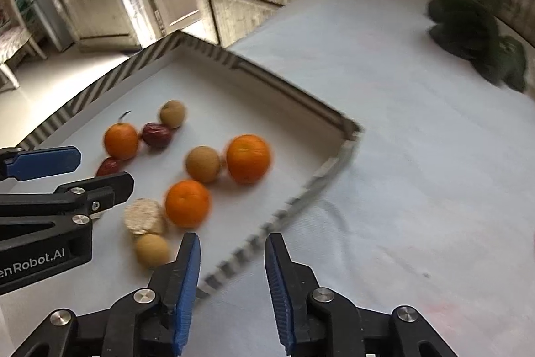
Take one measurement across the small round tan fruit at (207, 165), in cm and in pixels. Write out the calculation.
True span ≈ 2.6 cm
Edge pixels: (186, 156), (220, 171)
Apparent span = √((220 - 186)² + (171 - 156)²) = 37 px
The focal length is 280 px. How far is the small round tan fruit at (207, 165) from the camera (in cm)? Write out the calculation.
Depth = focal length · true span / apparent span = 280 · 2.6 / 37 = 19.7 cm
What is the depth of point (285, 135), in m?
0.219
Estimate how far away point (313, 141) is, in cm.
21.0
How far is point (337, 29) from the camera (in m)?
0.296
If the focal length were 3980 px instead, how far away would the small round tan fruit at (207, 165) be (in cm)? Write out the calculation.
Depth = focal length · true span / apparent span = 3980 · 2.6 / 37 = 279.7 cm
